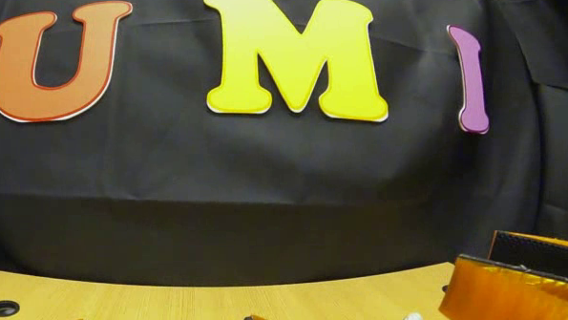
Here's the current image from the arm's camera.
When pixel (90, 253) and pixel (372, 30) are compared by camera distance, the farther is pixel (372, 30).
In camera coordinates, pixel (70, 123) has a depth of 0.40 meters.
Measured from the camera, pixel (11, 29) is 0.37 meters away.
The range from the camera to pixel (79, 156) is 0.40 meters.
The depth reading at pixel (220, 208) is 0.47 meters.
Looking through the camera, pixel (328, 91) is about 0.53 meters away.
